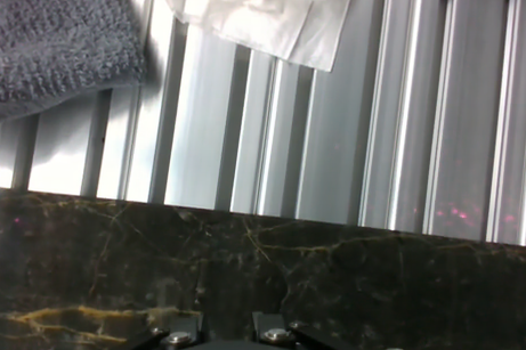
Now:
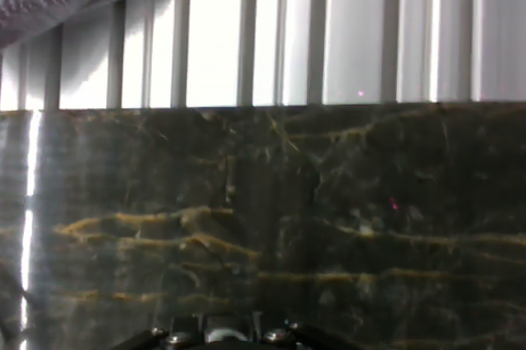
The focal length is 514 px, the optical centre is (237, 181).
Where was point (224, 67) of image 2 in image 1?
[205, 171]
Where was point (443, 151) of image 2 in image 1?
[398, 276]
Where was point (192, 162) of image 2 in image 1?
[164, 261]
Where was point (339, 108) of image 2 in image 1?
[310, 225]
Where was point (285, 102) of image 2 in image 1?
[261, 212]
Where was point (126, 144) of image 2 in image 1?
[97, 235]
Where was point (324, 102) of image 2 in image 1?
[296, 217]
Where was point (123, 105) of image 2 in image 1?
[98, 195]
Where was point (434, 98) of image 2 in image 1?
[392, 227]
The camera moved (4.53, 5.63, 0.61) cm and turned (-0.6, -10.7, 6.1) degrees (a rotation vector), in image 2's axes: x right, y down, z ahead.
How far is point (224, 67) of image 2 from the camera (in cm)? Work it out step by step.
Same point in image 1: (205, 171)
Lens distortion: small
Corrected for the turn = (205, 171) rotated by (0.6, 10.7, -6.1) degrees = (300, 164)
Parallax in y = 164 - 67 = 97 px
Pixels from centre = 164 - 181 = -17 px
Depth = (focal length * move down - pixels from centre * move ahead) / parallax = (514 * 5.63 - (-17) * 0.61) / 97 = (2893.82 - (-10.37)) / 97 = 2904.19 / 97 = 29.9 cm
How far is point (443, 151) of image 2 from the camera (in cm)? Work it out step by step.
Same point in image 1: (398, 276)
Lens distortion: small
Corrected for the turn = (398, 276) rotated by (0.6, 10.7, -6.1) degrees = (521, 254)
Parallax in y = 254 - 151 = 103 px
Pixels from centre = 254 - 181 = 73 px
Depth = (focal length * move down - pixels from centre * move ahead) / parallax = (514 * 5.63 - 73 * 0.61) / 103 = (2893.82 - 44.53) / 103 = 2849.29 / 103 = 27.7 cm
